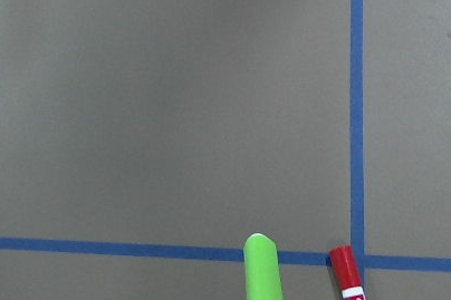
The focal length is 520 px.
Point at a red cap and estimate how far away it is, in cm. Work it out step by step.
Location: (343, 254)
Edges: (339, 246), (349, 286)
Size in the image = sqrt((349 - 339)^2 + (286 - 246)^2) = 41 px
Physical size ≈ 2.9 cm
Depth = focal length * physical size / size in the image = 520 * 2.9 / 41 = 36.8 cm
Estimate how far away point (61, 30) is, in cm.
48.8
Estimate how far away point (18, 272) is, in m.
0.428
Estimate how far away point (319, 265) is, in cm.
38.8
